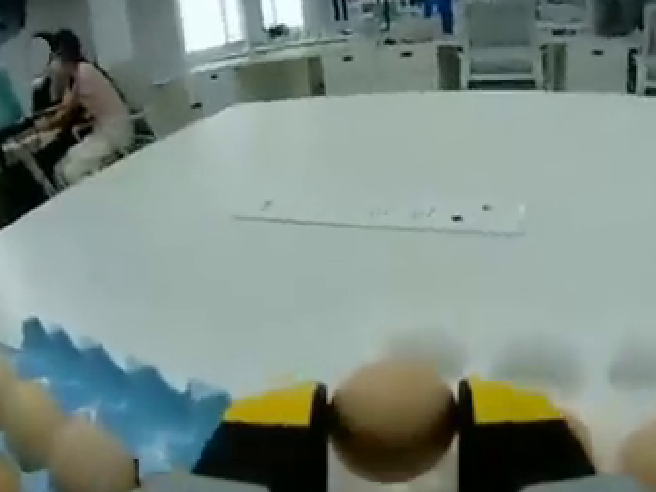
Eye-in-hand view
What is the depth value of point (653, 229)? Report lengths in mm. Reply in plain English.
Point (653, 229) is at a depth of 261 mm.
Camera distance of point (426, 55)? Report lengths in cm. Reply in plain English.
The z-distance from the camera to point (426, 55) is 217.9 cm.
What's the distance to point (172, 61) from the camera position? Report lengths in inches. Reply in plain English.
Point (172, 61) lies at roughly 154.4 in from the camera.
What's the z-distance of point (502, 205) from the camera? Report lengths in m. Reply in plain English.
The distance from the camera to point (502, 205) is 0.348 m.
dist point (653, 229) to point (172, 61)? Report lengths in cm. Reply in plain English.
Point (653, 229) and point (172, 61) are 460.2 cm apart.
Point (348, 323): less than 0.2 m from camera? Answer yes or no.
No.
